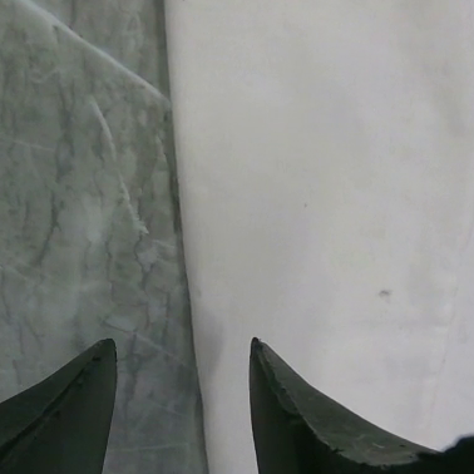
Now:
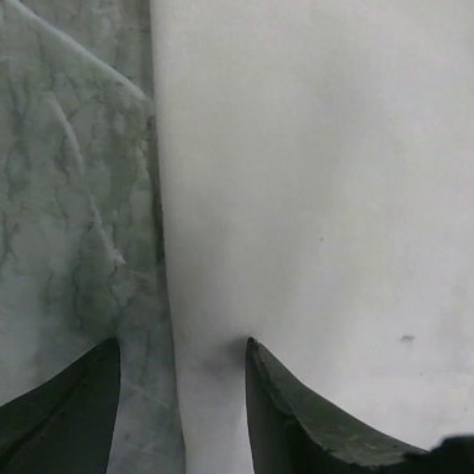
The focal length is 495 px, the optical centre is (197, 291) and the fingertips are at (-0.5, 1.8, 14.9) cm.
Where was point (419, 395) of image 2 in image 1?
[402, 348]
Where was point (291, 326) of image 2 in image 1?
[287, 285]
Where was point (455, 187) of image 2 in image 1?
[408, 159]
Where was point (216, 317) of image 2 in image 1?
[224, 281]
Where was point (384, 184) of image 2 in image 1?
[351, 159]
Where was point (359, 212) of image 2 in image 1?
[333, 183]
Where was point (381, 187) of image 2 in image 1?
[349, 162]
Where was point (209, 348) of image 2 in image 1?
[220, 309]
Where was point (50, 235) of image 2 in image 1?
[89, 210]
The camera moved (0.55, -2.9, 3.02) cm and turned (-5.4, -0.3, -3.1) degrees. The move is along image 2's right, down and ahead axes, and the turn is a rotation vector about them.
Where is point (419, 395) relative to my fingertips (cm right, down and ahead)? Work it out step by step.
Match in image 1: (402, 348)
Lens distortion: small
Corrected for the turn = (402, 348) rotated by (5.4, 0.3, 3.1) degrees = (401, 312)
Parallax in y = 312 - 395 = -83 px
Pixels from centre = 312 - 291 = 21 px
Depth = (focal length * move down - pixels from centre * move ahead) / parallax = (495 * (-2.9) - 21 * 3.02) / (-83) = (-1435.5 - 63.42) / (-83) = -1498.92 / (-83) = 18.1 cm
Right of the camera = (x - centre x) * depth / focal length = (419 - 197) * 18.1 / 495 = 8.1 cm
Down from the camera = (y - centre y) * depth / focal length = (395 - 291) * 18.1 / 495 = 3.8 cm
From the fingertips = (right, down, depth) - fingertips = (8.1, 3.8, 18.1) - (-0.5, 1.8, 14.9) = (8.6, 2.0, 3.2) cm
If I closed now, would that point be between the fingertips? no
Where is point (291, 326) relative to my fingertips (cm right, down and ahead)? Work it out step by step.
Match in image 1: (287, 285)
Lens distortion: small
Corrected for the turn = (287, 285) rotated by (5.4, 0.3, 3.1) degrees = (292, 243)
Parallax in y = 243 - 326 = -83 px
Pixels from centre = 243 - 291 = -48 px
Depth = (focal length * move down - pixels from centre * move ahead) / parallax = (495 * (-2.9) - (-48) * 3.02) / (-83) = (-1435.5 - (-144.96)) / (-83) = -1290.54 / (-83) = 15.5 cm
Right of the camera = (x - centre x) * depth / focal length = (291 - 197) * 15.5 / 495 = 2.9 cm
Down from the camera = (y - centre y) * depth / focal length = (326 - 291) * 15.5 / 495 = 1.1 cm
From the fingertips = (right, down, depth) - fingertips = (2.9, 1.1, 15.5) - (-0.5, 1.8, 14.9) = (3.4, -0.7, 0.6) cm
If I closed now, would that point be between the fingertips? maybe
